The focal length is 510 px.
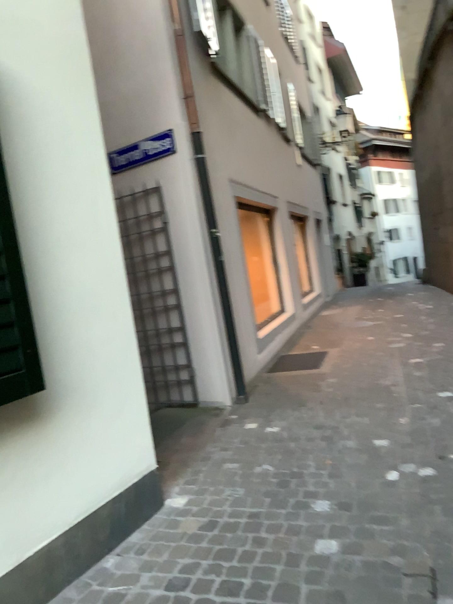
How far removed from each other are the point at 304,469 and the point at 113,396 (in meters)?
1.29

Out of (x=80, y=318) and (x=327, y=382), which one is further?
(x=327, y=382)

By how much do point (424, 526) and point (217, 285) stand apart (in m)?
2.72

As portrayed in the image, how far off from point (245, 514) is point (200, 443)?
1196mm

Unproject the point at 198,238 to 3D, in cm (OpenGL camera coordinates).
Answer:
(-24, 51, -454)

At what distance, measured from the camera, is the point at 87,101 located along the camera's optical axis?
104 inches

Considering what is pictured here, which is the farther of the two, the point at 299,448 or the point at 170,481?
the point at 299,448

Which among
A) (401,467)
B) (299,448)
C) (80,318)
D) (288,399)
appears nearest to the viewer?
(80,318)

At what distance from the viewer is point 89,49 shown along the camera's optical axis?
2799 mm

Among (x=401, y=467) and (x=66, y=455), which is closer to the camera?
(x=66, y=455)

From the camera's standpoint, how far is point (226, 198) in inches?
188

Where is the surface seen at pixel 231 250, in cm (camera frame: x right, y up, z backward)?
(5, 43, -477)

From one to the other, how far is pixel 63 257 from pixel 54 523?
3.91 ft

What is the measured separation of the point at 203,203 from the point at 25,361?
280 centimetres

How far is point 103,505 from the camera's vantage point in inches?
96.3

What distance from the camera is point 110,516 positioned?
97.4 inches

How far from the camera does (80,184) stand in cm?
256

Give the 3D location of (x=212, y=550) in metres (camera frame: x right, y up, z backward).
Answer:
(-0.06, -1.19, -2.37)

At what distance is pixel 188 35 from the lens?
4559mm

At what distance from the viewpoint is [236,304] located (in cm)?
481

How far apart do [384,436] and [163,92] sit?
351 cm

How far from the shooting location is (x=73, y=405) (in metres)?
2.36

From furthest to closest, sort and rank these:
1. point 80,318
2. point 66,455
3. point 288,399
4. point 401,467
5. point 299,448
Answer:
point 288,399 → point 299,448 → point 401,467 → point 80,318 → point 66,455
